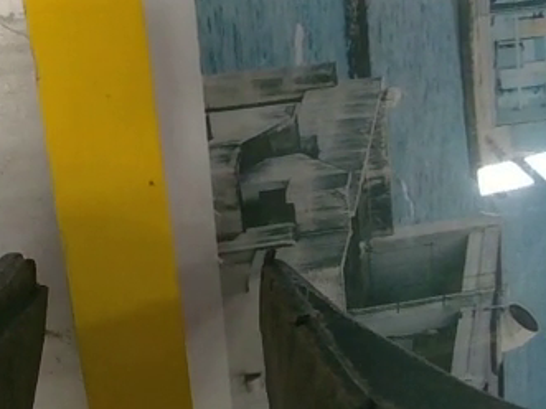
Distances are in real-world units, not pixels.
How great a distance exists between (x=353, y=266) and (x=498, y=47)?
0.189 feet

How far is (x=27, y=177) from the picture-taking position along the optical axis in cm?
14.6

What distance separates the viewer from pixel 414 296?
17.2 centimetres

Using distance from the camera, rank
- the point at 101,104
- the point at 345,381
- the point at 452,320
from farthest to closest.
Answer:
the point at 452,320
the point at 101,104
the point at 345,381

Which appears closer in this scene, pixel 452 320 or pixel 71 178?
pixel 71 178

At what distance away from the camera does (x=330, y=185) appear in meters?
0.161

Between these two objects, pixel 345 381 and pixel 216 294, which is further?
pixel 216 294

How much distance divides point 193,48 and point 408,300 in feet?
0.250

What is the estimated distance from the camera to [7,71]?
140 millimetres

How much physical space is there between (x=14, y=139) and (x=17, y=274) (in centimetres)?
3.5

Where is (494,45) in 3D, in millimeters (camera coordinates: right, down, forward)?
(48, -35, 164)

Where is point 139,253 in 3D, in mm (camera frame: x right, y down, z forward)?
(-26, 10, 138)

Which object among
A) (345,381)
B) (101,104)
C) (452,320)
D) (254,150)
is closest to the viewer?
(345,381)

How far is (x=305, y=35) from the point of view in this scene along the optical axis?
0.152 m

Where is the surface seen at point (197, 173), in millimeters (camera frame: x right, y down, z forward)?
(-16, -7, 152)

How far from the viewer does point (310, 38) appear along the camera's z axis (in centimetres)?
15.3

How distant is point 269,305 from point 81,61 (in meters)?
0.057

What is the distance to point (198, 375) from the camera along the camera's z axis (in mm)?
162

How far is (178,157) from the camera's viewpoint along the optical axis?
15.0 cm

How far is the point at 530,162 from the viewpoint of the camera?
17.2cm

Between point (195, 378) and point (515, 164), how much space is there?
88mm

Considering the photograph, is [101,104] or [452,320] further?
[452,320]
